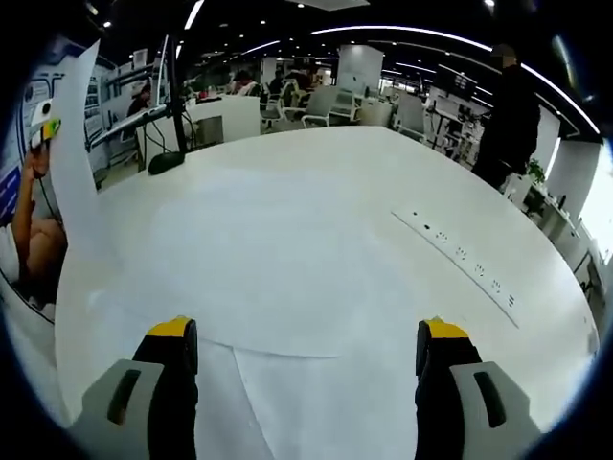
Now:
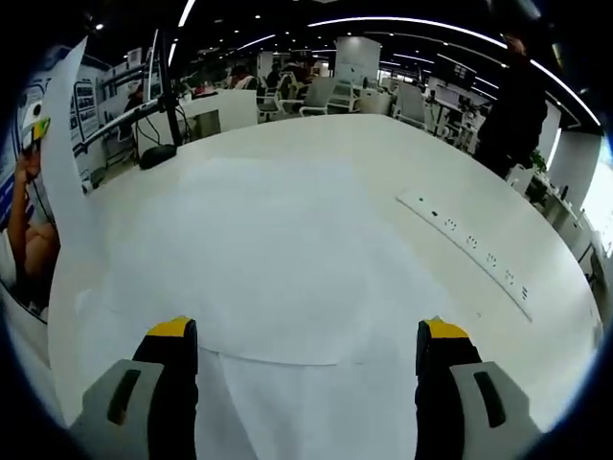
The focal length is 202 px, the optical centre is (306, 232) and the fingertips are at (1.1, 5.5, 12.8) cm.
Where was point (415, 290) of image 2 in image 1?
[405, 297]
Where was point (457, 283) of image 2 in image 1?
[444, 290]
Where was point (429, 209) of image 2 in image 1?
[422, 222]
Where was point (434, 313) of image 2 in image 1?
[433, 314]
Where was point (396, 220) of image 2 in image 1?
[390, 233]
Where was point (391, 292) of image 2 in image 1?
[383, 298]
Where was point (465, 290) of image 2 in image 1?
[452, 297]
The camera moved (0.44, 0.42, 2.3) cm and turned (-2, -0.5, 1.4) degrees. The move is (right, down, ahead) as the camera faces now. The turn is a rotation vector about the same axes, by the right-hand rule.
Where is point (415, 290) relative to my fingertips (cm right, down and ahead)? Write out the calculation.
Same point in image 1: (405, 297)
Lens distortion: too large to triangulate
Estimated depth: about 16.2 cm
Right of the camera: about 10.0 cm
Down from the camera: about 5.4 cm
From the fingertips = (right, down, depth) - fingertips = (10.0, 5.4, 16.2) - (1.1, 5.5, 12.8) = (8.9, -0.1, 3.4) cm
Between the fingers? no
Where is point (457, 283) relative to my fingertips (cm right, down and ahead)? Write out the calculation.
Same point in image 1: (444, 290)
Lens distortion: too large to triangulate
Estimated depth: about 16.6 cm
Right of the camera: about 16.0 cm
Down from the camera: about 5.4 cm
From the fingertips = (right, down, depth) - fingertips = (16.0, 5.4, 16.6) - (1.1, 5.5, 12.8) = (14.9, -0.1, 3.8) cm
Between the fingers? no
